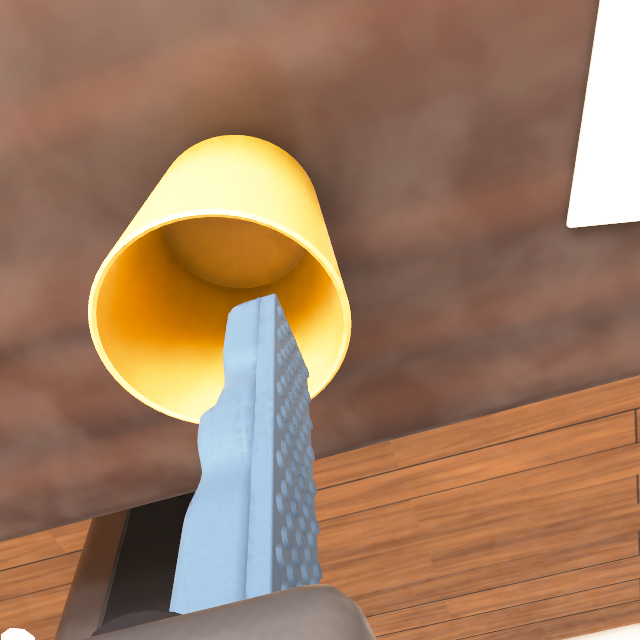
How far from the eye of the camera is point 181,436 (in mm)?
293

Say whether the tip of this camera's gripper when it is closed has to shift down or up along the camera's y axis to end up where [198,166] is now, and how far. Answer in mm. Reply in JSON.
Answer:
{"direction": "up", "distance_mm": 48}

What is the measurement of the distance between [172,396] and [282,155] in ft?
0.29

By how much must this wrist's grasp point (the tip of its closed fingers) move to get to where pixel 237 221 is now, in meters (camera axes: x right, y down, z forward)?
(-0.025, -0.038, 0.087)

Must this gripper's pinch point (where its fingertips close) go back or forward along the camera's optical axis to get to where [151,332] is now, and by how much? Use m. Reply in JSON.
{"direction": "forward", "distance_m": 0.058}

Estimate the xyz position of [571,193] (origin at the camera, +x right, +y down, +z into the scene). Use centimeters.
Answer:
(9.6, -4.8, 23.3)

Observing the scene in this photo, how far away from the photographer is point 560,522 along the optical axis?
154.1 cm

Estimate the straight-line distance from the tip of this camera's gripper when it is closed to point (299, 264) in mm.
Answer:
99

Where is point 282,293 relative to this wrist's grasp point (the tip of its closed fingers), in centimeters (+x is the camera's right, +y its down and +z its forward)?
(-0.8, -1.2, 9.2)

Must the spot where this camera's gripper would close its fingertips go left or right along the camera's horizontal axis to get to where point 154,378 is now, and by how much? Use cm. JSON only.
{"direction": "left", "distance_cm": 4.4}

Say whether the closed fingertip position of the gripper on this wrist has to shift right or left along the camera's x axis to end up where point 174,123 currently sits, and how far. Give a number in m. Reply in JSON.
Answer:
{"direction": "left", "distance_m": 0.045}

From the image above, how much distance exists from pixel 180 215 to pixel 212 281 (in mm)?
92

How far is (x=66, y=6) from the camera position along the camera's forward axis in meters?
0.19

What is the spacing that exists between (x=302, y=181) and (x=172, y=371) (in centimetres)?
7.5

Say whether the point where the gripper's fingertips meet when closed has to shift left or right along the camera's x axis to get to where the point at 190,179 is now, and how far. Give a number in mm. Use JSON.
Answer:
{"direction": "left", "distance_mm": 31}

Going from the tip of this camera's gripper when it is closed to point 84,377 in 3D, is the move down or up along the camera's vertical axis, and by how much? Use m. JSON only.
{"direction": "down", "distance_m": 0.023}

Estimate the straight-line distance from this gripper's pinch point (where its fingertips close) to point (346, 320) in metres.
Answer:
0.03

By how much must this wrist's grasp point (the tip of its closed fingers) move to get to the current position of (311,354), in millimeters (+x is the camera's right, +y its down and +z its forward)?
(3, 9, 53)

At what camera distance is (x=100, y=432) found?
0.29 m

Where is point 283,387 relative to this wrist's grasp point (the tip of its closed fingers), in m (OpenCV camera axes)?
(-0.001, 0.010, -0.029)
